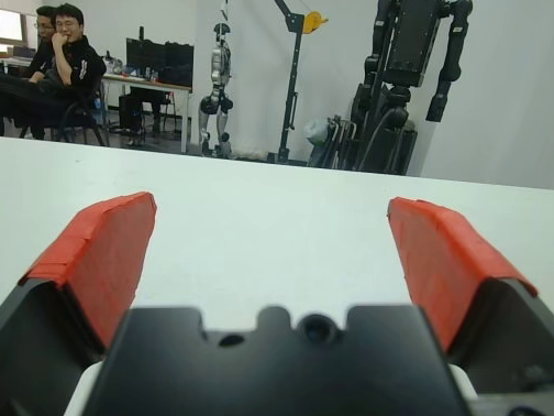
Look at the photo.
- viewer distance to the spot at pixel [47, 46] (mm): 2378
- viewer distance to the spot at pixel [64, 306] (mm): 74
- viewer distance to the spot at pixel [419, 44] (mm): 1641
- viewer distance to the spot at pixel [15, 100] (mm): 2060
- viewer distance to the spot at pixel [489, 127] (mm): 2299
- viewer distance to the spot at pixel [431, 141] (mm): 2232
